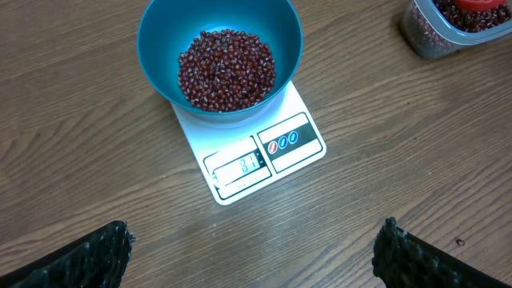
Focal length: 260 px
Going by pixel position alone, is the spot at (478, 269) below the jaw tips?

Yes

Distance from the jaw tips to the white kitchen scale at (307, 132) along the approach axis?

231mm

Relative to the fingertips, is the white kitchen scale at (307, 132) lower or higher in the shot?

Higher

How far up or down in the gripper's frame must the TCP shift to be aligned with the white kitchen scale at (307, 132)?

Down by 58mm

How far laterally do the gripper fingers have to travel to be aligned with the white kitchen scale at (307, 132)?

Right by 64mm

